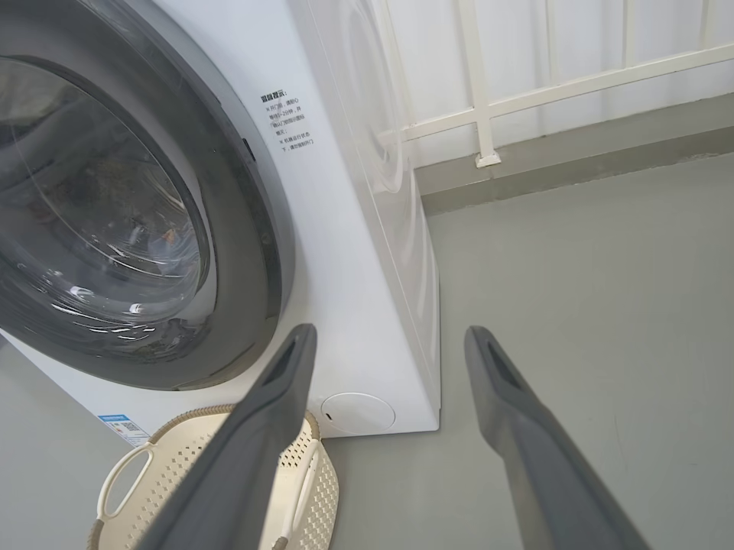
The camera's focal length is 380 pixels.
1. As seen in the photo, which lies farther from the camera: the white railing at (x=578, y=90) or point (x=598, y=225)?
Of the two, the white railing at (x=578, y=90) and point (x=598, y=225), the farther is the white railing at (x=578, y=90).
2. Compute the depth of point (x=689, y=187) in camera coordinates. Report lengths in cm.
The distance from the camera to point (x=689, y=187) is 80.3 cm.
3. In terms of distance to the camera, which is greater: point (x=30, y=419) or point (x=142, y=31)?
Seen from the camera, of point (x=30, y=419) and point (x=142, y=31) the further one is point (x=30, y=419).
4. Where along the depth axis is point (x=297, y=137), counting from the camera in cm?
Point (x=297, y=137) sits 30.6 cm from the camera.
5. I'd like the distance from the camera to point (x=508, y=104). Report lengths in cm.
Point (x=508, y=104) appears at a camera distance of 98.9 cm.
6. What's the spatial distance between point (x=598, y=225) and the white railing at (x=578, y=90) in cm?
The 3D distance between point (x=598, y=225) and the white railing at (x=578, y=90) comes to 40.1 cm.
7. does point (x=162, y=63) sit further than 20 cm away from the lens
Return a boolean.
true
